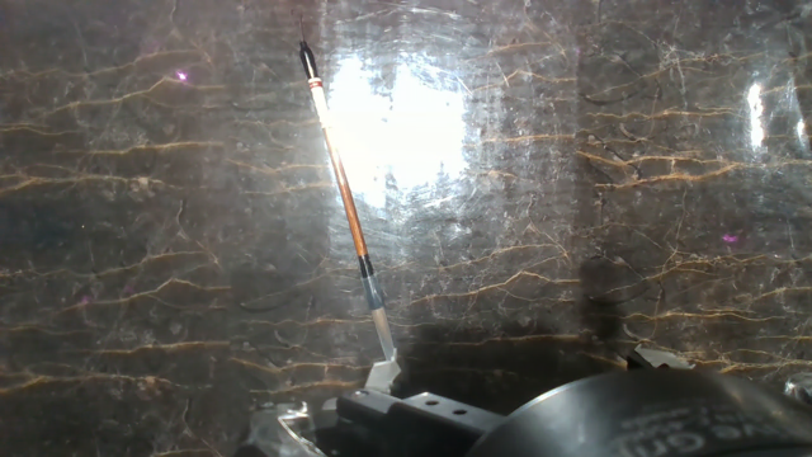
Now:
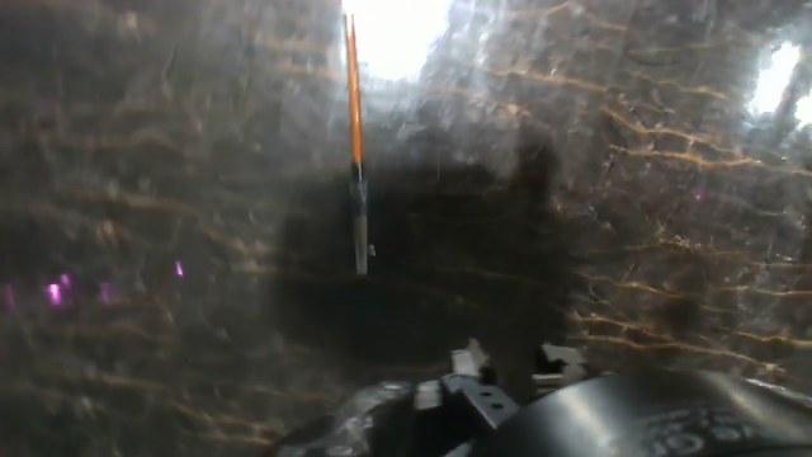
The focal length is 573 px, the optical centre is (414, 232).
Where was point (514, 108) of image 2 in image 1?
[495, 173]
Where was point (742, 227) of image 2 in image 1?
[755, 230]
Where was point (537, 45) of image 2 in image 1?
[499, 113]
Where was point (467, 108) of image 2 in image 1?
[452, 183]
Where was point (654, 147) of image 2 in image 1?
[638, 176]
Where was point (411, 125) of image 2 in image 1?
[405, 210]
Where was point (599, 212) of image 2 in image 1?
[607, 250]
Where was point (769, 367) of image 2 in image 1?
out of view
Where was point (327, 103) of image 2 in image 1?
[325, 210]
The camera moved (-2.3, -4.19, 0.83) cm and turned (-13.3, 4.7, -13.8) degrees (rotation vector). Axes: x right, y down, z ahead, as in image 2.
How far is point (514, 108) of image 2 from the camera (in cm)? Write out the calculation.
In image 1: (495, 173)
Lens distortion: small
Without the rotation = (495, 173) rotated by (13.3, -4.7, 13.8) degrees = (479, 52)
Parallax in y = 52 - 108 = -56 px
Pixels from centre = 52 - 232 = -180 px
Depth = (focal length * move down - pixels from centre * move ahead) / parallax = (573 * (-4.19) - (-180) * 0.83) / (-56) = (-2400.87 - (-149.4)) / (-56) = -2251.47 / (-56) = 40.2 cm
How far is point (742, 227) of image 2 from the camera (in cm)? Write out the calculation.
In image 1: (755, 230)
Lens distortion: small
Without the rotation = (755, 230) rotated by (13.3, -4.7, 13.8) degrees = (705, 173)
Parallax in y = 173 - 227 = -54 px
Pixels from centre = 173 - 232 = -59 px
Depth = (focal length * move down - pixels from centre * move ahead) / parallax = (573 * (-4.19) - (-59) * 0.83) / (-54) = (-2400.87 - (-48.97)) / (-54) = -2351.9 / (-54) = 43.6 cm
